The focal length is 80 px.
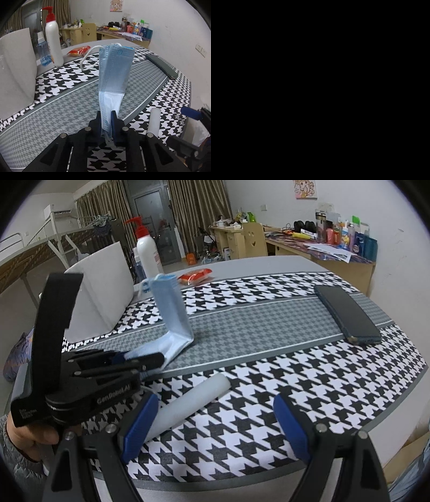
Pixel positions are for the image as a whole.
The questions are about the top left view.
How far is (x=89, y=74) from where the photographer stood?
195 mm

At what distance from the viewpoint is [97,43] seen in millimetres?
361

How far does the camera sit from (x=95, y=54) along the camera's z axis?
274 millimetres

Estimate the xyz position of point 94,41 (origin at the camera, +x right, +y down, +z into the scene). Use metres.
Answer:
(-0.065, -0.275, 0.383)

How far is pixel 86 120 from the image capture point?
0.12 m

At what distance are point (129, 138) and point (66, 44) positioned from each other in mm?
2571

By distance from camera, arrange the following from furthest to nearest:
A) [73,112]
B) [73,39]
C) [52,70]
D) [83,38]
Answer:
1. [73,39]
2. [83,38]
3. [52,70]
4. [73,112]

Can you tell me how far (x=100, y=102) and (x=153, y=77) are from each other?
18.4 cm

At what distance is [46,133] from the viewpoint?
3.77 inches

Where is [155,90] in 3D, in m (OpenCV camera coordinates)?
(0.123, -0.003, 0.176)

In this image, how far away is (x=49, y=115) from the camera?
118mm

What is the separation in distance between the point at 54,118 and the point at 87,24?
1135 millimetres

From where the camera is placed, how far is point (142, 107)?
14.4 cm

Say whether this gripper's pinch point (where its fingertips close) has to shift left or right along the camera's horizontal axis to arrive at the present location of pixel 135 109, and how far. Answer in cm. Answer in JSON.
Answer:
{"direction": "right", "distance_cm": 5.4}

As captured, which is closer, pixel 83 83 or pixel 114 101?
pixel 114 101

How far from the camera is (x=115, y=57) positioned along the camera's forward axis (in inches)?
3.45

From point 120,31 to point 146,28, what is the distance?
359 millimetres

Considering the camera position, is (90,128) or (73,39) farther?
(73,39)

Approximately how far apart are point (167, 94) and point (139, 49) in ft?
1.02

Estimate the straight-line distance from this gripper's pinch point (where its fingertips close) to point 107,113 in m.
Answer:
0.02

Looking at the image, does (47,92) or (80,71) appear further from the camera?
(80,71)

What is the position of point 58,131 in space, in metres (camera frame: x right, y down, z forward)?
(-0.076, 0.063, 0.103)

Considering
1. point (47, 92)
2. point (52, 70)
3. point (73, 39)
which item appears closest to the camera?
point (47, 92)

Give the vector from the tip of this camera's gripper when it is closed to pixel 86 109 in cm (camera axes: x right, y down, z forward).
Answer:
(-3.4, -0.6, 0.5)

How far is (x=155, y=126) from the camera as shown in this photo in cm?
10.8

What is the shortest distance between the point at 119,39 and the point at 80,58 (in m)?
0.38

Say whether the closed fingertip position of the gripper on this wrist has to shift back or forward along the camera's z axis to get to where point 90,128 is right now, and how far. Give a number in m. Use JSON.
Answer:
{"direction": "back", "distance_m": 0.054}
